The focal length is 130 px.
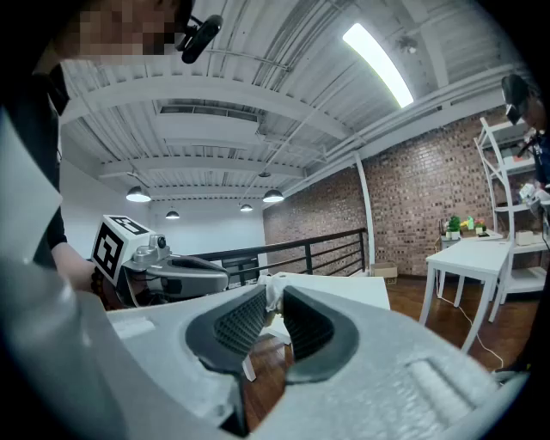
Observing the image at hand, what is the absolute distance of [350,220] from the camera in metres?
2.25

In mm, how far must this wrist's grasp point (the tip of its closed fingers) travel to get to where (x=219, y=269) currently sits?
93

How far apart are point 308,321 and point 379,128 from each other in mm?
2717

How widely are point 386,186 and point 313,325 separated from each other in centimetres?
243.2

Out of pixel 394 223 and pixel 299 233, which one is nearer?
pixel 394 223

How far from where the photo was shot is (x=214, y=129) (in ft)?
5.17

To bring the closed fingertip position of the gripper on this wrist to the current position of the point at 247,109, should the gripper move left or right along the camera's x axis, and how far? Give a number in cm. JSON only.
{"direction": "left", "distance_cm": 42.5}

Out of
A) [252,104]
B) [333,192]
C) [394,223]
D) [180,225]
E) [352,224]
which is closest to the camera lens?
[252,104]

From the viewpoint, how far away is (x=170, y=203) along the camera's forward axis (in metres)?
3.86

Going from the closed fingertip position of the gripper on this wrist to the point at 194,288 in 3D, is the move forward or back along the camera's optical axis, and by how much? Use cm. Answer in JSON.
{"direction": "forward", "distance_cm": 2.4}

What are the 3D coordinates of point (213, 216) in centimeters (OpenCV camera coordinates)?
(-227.8, -16.6, 439.6)

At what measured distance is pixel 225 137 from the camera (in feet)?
5.96

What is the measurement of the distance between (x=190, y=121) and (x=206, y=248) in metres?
3.94

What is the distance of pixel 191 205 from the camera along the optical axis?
4135 mm

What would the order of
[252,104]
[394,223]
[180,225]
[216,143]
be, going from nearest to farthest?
[252,104]
[394,223]
[216,143]
[180,225]

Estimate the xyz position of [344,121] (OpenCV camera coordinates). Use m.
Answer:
(1.221, -1.824, 1.873)

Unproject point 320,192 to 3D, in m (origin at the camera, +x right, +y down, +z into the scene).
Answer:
(1.001, -0.675, 2.848)

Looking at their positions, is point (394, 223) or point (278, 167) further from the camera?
point (278, 167)

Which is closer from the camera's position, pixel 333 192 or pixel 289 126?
pixel 289 126

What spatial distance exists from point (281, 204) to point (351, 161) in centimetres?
245.5

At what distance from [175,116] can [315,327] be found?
222.5 centimetres

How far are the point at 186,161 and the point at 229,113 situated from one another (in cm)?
161.3

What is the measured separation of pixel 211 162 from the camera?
8.799 feet

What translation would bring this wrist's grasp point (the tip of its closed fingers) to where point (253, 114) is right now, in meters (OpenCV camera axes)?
(-0.346, -1.688, 1.540)

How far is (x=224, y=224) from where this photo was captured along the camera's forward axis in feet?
14.81

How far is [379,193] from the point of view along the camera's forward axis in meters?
1.78

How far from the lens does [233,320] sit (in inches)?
2.68
